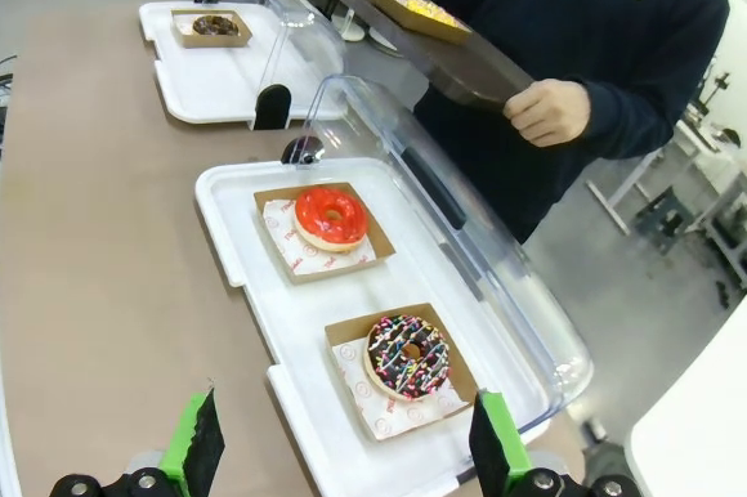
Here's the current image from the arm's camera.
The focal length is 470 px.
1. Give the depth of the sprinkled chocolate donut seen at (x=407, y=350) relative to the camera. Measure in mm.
474 mm
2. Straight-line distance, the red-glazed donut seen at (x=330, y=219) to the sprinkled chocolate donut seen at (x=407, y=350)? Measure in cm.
19.1 cm
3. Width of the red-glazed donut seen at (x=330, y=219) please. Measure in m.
0.091 m
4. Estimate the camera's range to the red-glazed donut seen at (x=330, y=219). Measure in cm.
56.7 cm
